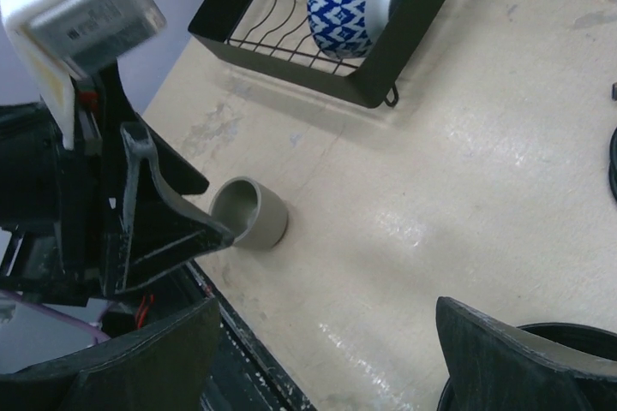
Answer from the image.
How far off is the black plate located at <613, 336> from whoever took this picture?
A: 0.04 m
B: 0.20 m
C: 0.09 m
B
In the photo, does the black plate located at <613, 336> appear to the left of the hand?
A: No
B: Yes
A
